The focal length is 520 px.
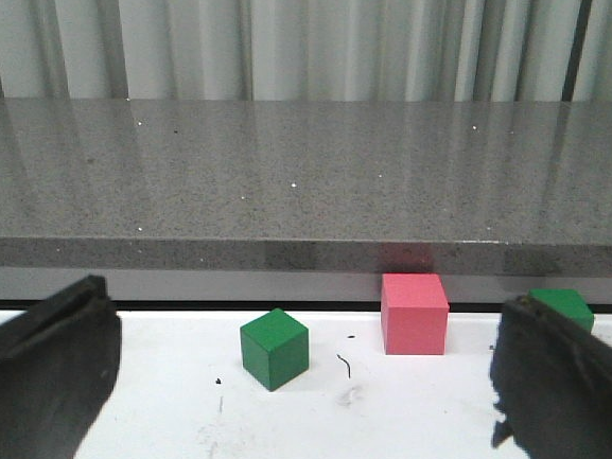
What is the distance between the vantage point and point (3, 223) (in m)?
0.612

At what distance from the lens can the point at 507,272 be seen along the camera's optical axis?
22.47 inches

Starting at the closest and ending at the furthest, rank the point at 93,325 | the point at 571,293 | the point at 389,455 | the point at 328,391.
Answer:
the point at 93,325, the point at 389,455, the point at 328,391, the point at 571,293

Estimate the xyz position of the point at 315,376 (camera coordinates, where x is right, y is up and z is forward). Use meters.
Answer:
(0.009, -0.143, 0.515)

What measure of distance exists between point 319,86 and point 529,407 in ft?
3.697

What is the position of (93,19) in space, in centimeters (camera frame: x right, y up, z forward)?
(-44.8, 44.4, 109.9)

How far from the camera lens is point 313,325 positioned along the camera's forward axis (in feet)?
1.913

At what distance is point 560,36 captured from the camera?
105.0 cm

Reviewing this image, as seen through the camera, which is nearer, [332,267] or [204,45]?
[332,267]

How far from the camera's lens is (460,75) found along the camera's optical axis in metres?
1.102

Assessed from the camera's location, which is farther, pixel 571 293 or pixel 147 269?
pixel 147 269

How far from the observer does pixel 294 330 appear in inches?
19.68

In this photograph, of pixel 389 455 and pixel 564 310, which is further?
pixel 564 310

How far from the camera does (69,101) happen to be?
115.1 centimetres

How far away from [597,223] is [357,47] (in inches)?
25.75

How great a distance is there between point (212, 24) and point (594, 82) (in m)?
0.820

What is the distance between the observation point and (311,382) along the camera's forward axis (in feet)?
1.672

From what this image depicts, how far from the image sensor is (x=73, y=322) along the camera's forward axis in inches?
3.23

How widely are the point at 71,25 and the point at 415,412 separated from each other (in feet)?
3.394

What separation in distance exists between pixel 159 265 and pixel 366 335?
0.796ft

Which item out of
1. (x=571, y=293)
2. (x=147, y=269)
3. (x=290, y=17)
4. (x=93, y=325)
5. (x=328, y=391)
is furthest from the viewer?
(x=290, y=17)

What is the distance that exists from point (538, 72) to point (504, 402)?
1167 millimetres

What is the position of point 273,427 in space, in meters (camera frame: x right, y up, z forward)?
(-0.028, -0.172, 0.464)
